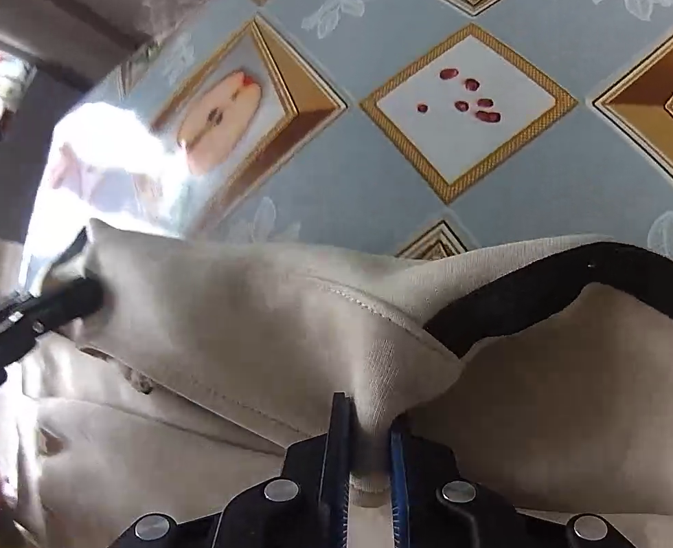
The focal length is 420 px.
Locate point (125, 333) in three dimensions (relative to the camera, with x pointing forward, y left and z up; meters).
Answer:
(0.180, 0.100, -0.026)

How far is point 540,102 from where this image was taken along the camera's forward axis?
14.2 cm

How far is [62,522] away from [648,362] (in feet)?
1.095

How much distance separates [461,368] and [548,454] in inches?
1.48

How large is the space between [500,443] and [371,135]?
13.3cm

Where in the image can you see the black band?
[605,262]

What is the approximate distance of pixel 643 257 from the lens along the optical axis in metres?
0.095

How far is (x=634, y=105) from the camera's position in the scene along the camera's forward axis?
0.120 m

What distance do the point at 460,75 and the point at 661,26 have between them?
9.7cm

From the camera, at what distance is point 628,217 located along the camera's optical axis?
0.379 ft

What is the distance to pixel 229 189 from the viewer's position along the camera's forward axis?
0.699ft

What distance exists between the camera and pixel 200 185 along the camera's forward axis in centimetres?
22.7

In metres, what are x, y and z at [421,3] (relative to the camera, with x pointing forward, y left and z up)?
(0.184, -0.041, 0.142)

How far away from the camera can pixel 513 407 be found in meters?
0.111

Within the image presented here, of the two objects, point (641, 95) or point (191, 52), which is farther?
point (191, 52)

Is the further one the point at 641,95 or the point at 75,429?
the point at 75,429

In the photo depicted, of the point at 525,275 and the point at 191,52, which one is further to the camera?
the point at 191,52

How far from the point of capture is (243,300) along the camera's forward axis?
5.77 inches
